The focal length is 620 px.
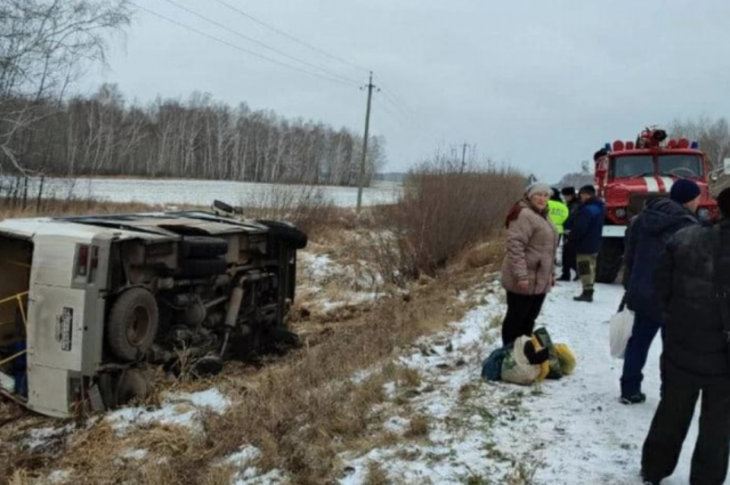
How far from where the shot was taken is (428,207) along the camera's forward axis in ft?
41.9

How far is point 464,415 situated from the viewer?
14.7 ft

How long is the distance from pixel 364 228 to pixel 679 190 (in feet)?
41.0

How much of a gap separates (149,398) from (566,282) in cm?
806

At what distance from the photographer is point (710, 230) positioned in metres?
3.26

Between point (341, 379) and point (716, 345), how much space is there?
3.10m

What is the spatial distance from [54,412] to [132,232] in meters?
1.65

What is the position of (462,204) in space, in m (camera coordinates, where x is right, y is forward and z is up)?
(2.09, 13.43, 0.81)

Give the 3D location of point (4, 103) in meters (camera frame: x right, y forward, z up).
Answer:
(-12.29, 21.23, 4.75)

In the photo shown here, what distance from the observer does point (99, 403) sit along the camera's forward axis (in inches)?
207

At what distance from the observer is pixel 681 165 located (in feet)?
38.8

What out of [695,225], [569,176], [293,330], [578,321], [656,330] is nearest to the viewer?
[695,225]

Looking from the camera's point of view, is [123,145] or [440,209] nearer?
[440,209]

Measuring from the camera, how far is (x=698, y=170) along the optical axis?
11.9m

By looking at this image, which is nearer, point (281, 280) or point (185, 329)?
point (185, 329)

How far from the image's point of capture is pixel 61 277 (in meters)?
5.17

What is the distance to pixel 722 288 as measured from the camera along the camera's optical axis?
317 centimetres

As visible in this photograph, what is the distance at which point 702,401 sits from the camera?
10.8ft

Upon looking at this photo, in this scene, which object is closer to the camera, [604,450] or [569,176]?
[604,450]

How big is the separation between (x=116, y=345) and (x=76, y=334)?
0.33 meters

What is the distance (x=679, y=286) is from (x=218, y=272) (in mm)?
4528

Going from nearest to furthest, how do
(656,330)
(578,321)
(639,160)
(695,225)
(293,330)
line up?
(695,225)
(656,330)
(578,321)
(293,330)
(639,160)

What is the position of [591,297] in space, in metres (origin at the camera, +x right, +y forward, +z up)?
(3.34, 9.18, -0.82)
